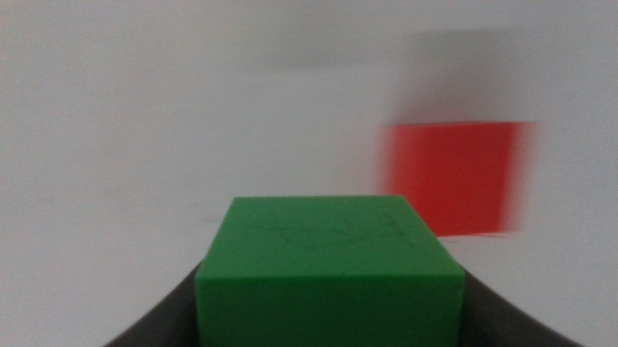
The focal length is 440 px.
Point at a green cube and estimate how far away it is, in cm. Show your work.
Location: (329, 273)
Endpoints: (198, 271), (463, 271)
Size in pixels = 463 - 198 = 265 px
True size ~ 5.8 cm
Depth = focal length * true size / size in pixels = 440 * 5.8 / 265 = 9.6 cm
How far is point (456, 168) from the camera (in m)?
0.192
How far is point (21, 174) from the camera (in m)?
0.225
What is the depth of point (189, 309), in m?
0.088
